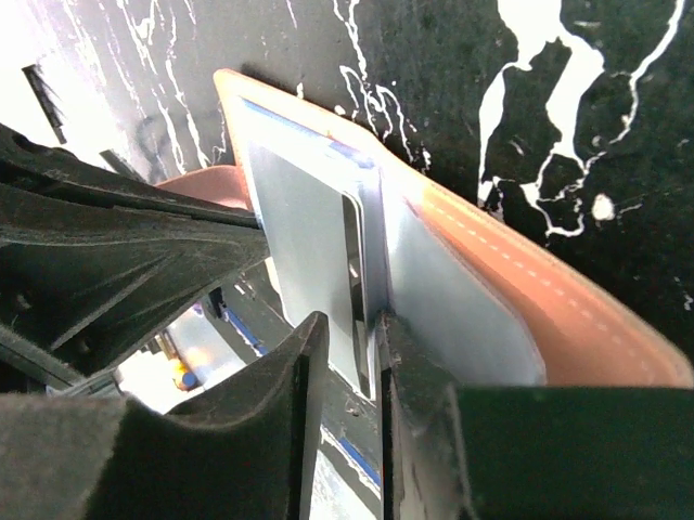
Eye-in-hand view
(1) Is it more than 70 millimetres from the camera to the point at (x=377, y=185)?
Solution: yes
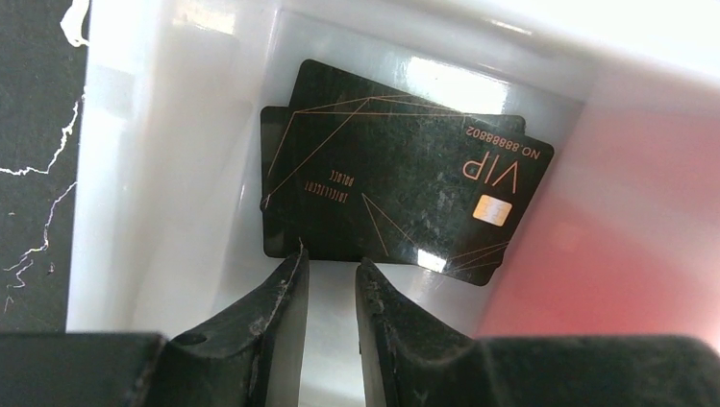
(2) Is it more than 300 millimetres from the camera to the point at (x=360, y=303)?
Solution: no
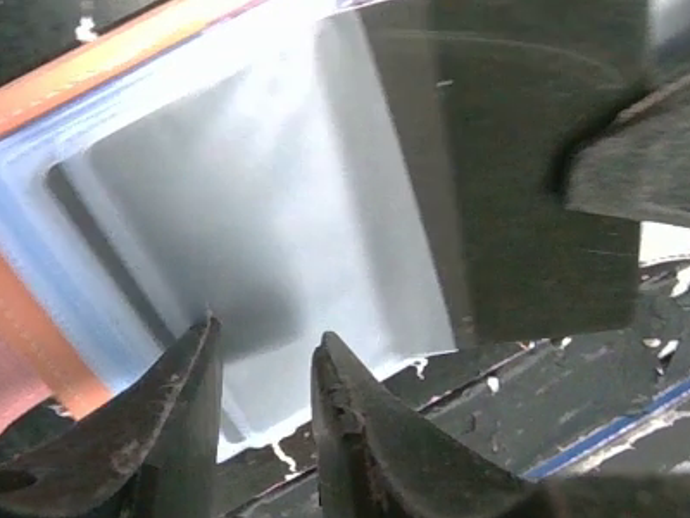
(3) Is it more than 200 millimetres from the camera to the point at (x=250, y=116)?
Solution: no
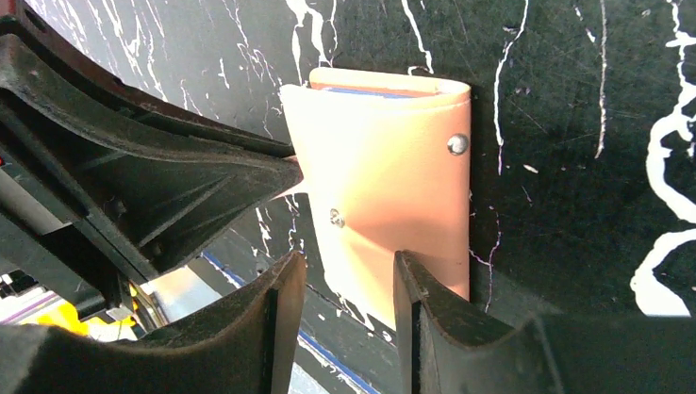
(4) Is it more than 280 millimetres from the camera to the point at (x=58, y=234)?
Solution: no
